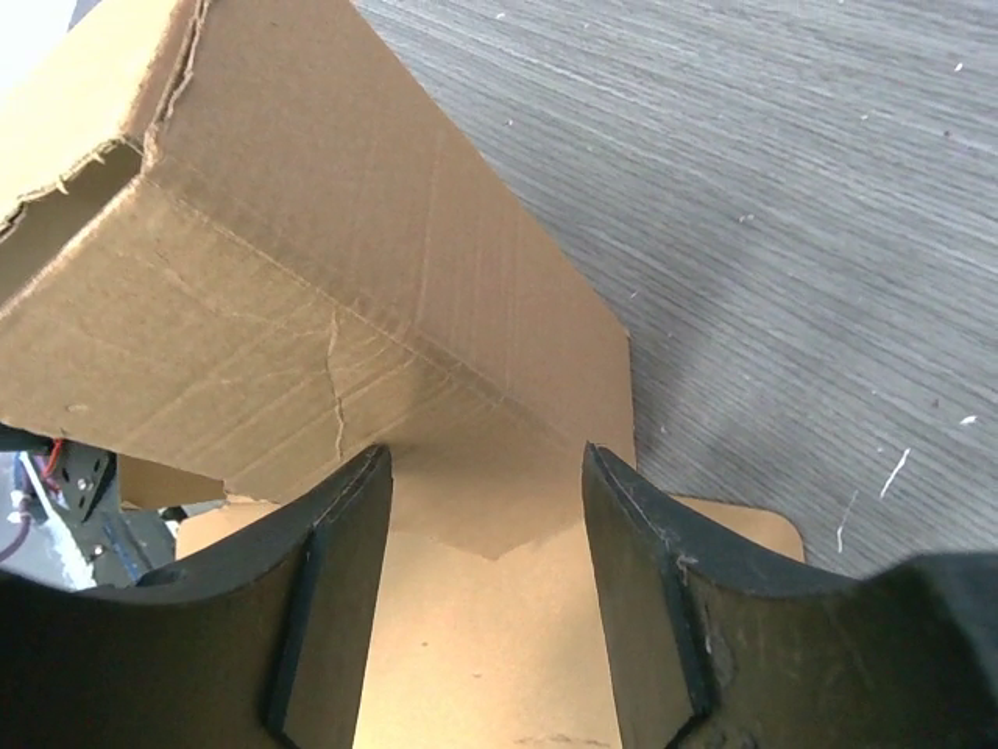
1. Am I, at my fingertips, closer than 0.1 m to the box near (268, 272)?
Yes.
